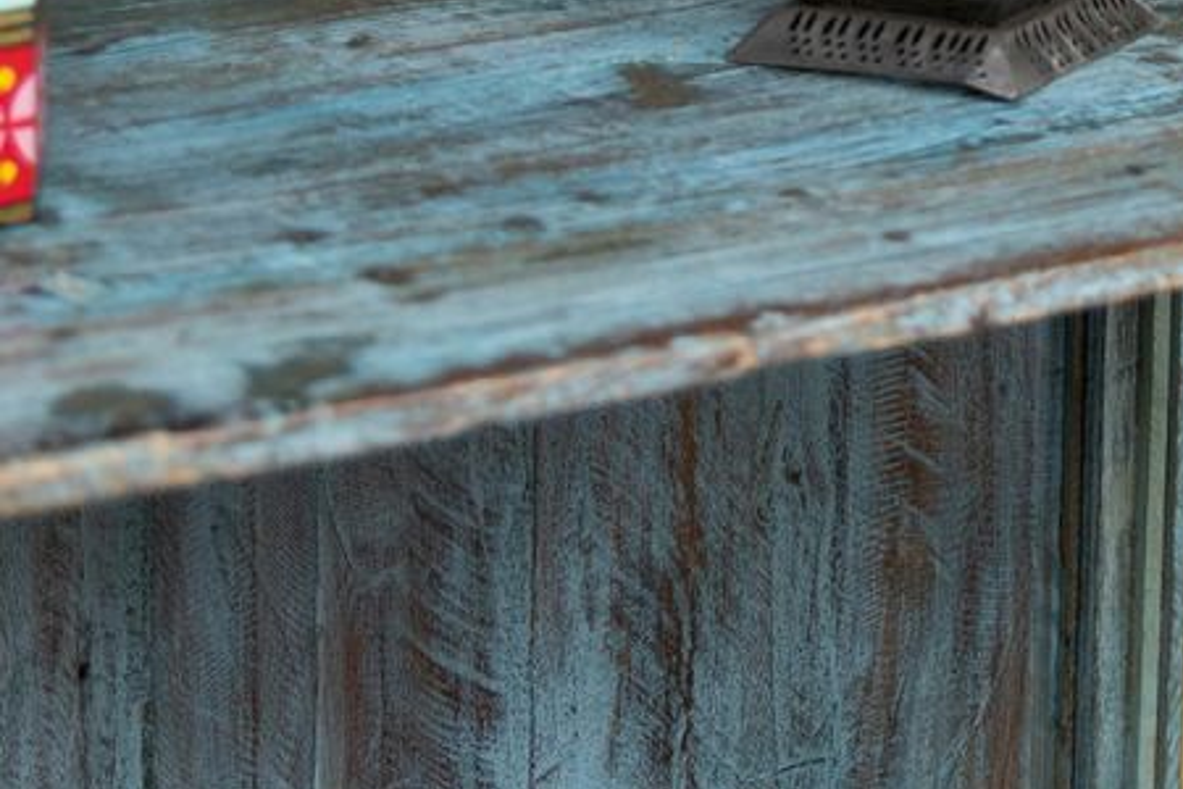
Compute the depth of the lantern metal base in camera coordinates. Measure in m. -> 1.71
Kindly provide the distance between the lantern metal base @ (952, 43) and the surface at (424, 56). Measure in m. -> 0.19
Give me the range from the camera to the surface at (387, 556). Measure in m. -> 1.94
Need to know the nearer one: the surface at (603, 522) or the surface at (424, 56). -> surface at (424, 56)
